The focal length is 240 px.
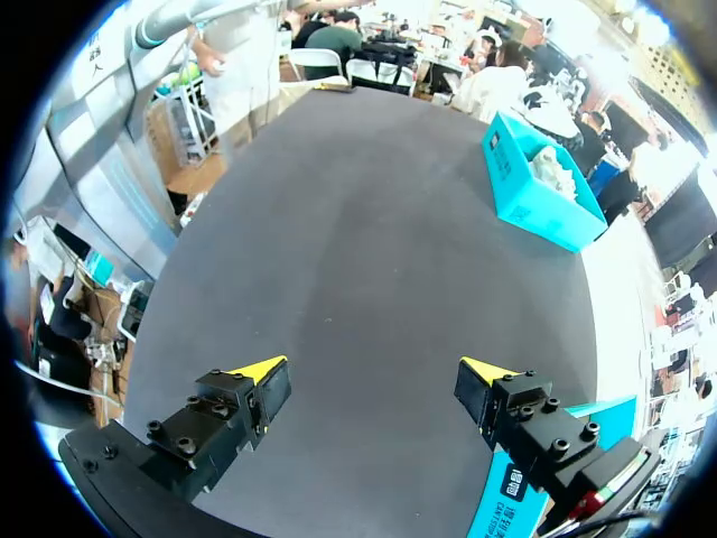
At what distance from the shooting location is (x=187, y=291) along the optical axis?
310 mm

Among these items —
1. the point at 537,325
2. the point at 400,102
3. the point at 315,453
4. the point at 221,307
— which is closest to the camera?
the point at 315,453

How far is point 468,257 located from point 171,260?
22.40 inches

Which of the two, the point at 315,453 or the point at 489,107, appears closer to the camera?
the point at 315,453

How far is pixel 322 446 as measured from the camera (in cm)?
25.1

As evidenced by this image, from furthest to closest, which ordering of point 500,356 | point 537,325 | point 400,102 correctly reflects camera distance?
point 400,102 > point 537,325 > point 500,356

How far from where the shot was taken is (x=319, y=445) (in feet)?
0.823

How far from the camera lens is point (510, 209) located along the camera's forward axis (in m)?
0.442

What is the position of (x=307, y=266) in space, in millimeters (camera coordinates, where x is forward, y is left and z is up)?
(363, 105, 15)

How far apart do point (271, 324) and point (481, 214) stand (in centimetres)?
46.5

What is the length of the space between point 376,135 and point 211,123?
187.9 cm

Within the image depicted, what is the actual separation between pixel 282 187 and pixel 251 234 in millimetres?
124

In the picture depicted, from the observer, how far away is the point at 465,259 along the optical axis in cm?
41.1

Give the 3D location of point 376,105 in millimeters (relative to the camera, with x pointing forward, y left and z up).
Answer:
(651, -9, 576)

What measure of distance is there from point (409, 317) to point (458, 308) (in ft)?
0.287

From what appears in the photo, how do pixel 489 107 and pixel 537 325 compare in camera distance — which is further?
pixel 489 107

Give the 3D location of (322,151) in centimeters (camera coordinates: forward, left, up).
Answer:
(49.4, 12.3, 29.2)

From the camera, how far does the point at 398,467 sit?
24.8 cm

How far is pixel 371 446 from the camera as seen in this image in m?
0.259

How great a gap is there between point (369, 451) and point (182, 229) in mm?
902

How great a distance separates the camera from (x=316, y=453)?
0.245m

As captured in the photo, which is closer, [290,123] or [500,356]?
[500,356]

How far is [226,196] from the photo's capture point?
15.94 inches
